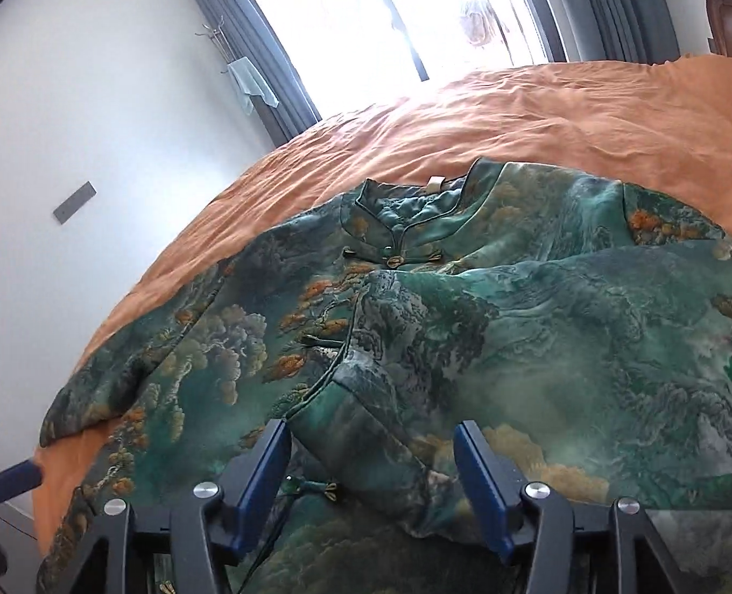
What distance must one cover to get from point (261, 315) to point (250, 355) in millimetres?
41

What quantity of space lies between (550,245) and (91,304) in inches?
74.02

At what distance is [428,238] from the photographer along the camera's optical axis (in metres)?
0.240

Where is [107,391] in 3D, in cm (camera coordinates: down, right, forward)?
(9.7, -30.1, 28.3)

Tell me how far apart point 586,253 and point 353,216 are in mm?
205

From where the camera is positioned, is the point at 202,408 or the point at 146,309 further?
the point at 146,309

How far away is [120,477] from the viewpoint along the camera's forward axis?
17.8 cm

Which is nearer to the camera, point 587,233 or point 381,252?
point 587,233

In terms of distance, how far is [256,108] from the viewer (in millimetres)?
2247

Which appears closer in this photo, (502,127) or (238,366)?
(238,366)

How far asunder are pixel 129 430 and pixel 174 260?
445 millimetres

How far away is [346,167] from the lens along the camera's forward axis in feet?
1.661

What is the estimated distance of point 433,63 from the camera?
2.050m

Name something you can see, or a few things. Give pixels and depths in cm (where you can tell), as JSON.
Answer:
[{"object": "bedspread", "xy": [539, 111], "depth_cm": 44.8}, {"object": "white wall", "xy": [82, 100]}]

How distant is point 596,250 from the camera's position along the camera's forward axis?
154mm

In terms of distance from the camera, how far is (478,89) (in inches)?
27.51

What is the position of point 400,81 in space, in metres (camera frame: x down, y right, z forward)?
(-1.716, 0.259, 2.197)

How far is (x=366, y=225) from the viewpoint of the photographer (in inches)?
11.22
